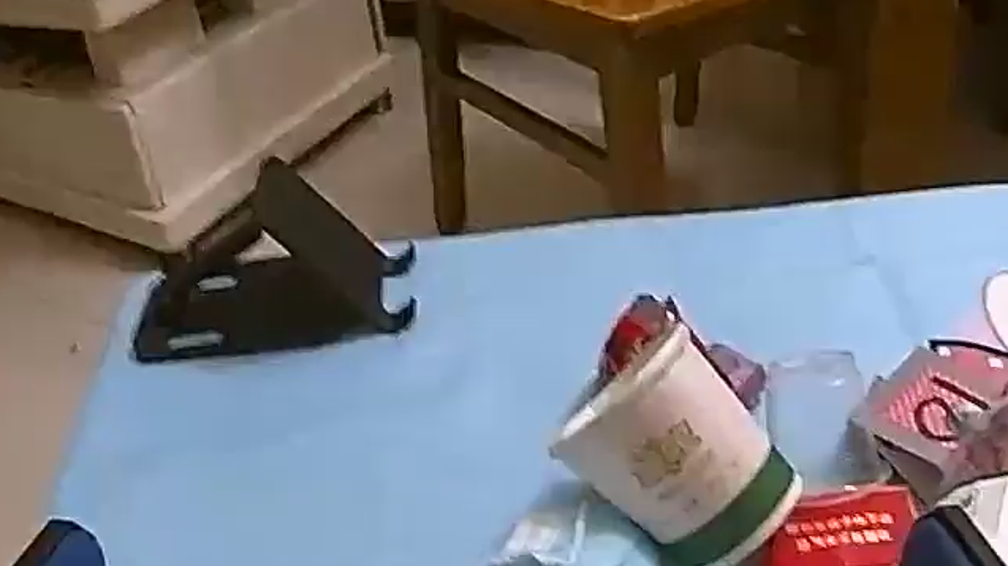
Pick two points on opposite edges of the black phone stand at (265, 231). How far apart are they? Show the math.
Physical size ~ 9.4 cm
Opposite edges: (261, 165), (275, 353)
Apparent size = sqrt((275 - 261)**2 + (353 - 165)**2) = 189 px
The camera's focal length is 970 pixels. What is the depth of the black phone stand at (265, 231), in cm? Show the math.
Depth = focal length * physical size / apparent size = 970 * 9.4 / 189 = 48.2 cm
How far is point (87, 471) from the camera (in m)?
0.418
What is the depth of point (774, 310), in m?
0.462
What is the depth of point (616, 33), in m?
0.891
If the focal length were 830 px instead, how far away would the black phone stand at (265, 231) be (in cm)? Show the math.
Depth = focal length * physical size / apparent size = 830 * 9.4 / 189 = 41.3 cm
